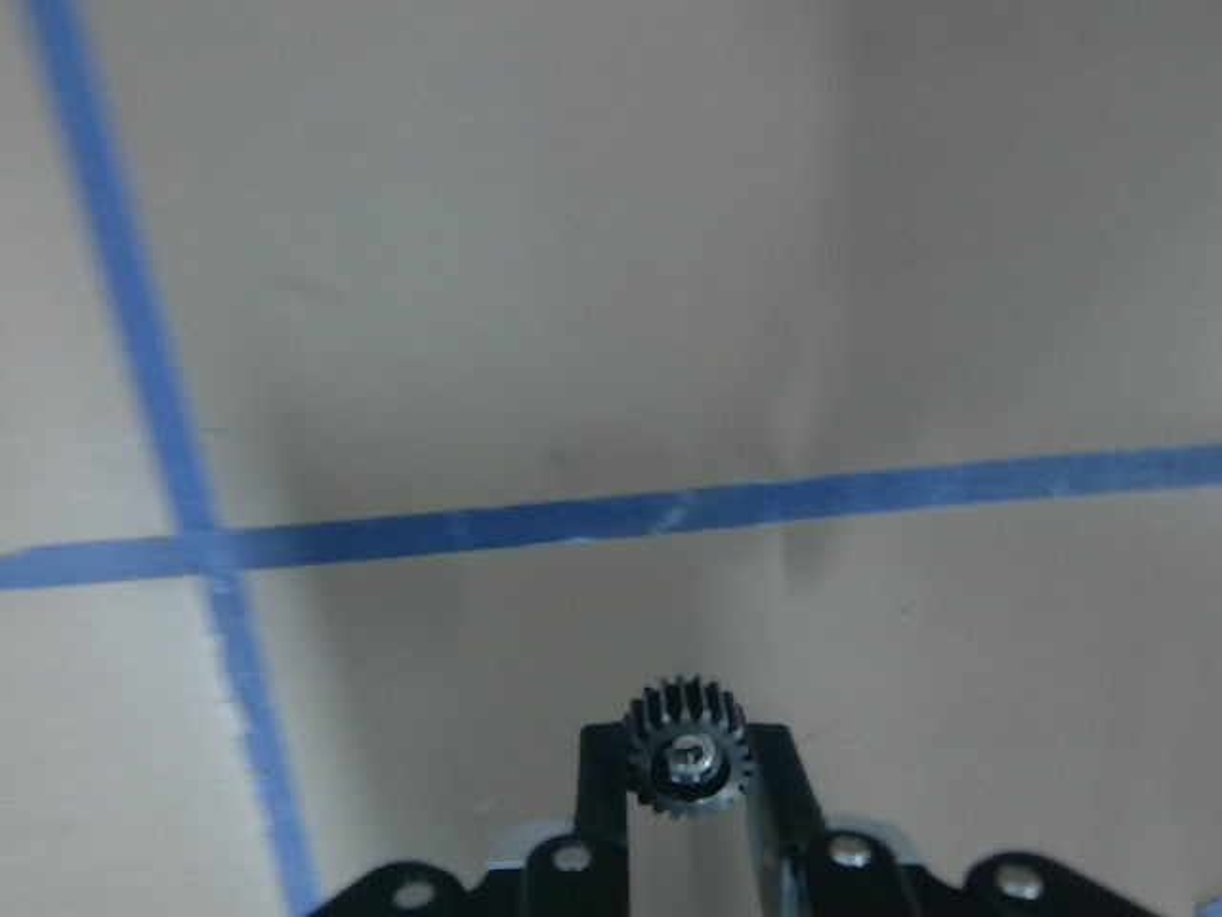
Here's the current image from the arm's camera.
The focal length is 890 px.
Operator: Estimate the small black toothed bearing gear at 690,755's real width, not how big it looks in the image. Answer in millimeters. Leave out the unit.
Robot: 20
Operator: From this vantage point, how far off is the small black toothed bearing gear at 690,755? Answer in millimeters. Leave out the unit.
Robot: 152
